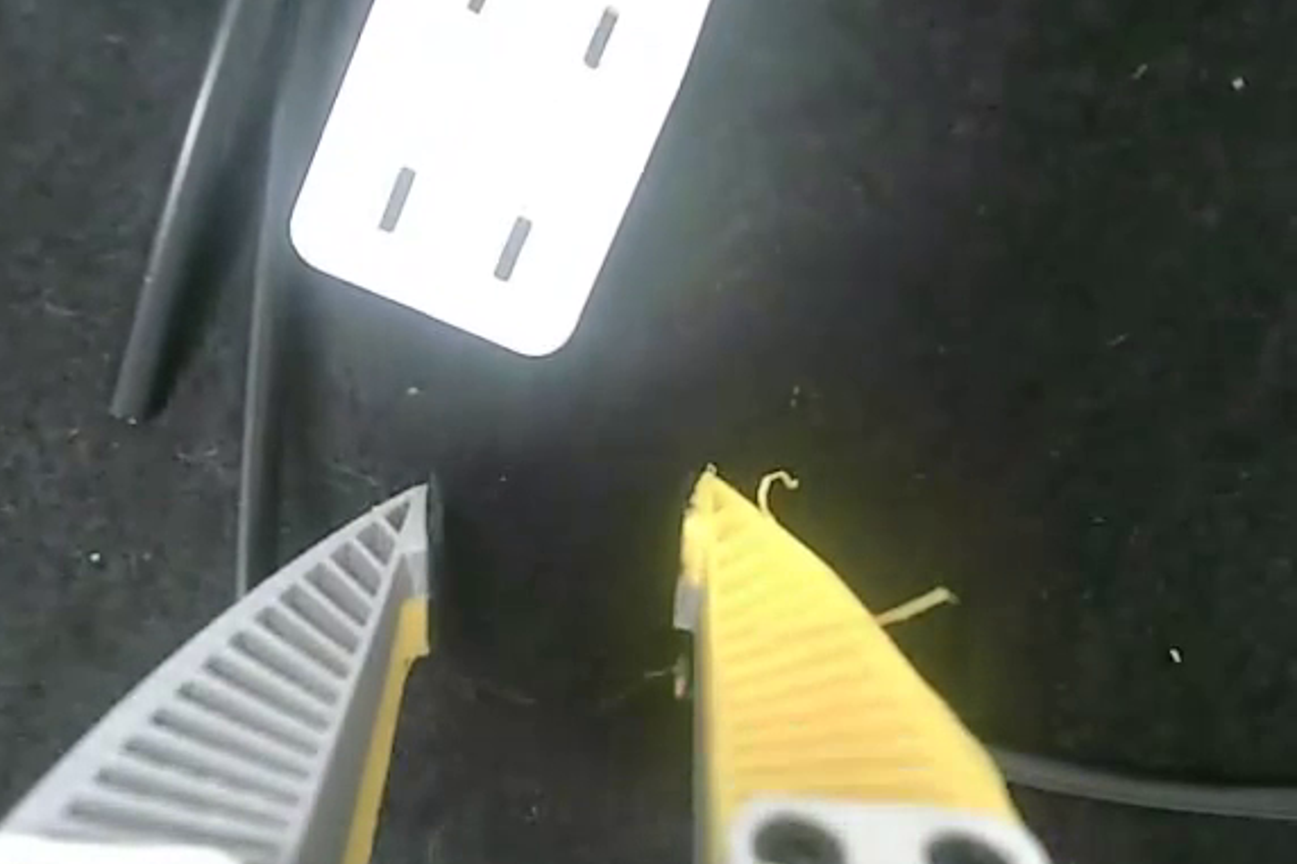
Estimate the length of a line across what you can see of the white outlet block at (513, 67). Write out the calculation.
True size ≈ 2.9 cm
Opposite edges: (372, 9), (661, 128)
Size in pixels = √((661 - 372)² + (128 - 9)²) = 313 px
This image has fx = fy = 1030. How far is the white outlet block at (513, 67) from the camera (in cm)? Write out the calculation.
Depth = focal length × true size / size in pixels = 1030 × 2.9 / 313 = 9.5 cm
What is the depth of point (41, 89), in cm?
11.7
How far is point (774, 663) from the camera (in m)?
0.093
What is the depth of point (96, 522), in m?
0.126
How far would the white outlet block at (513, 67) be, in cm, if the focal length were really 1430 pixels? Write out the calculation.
Depth = focal length × true size / size in pixels = 1430 × 2.9 / 313 = 13.2 cm
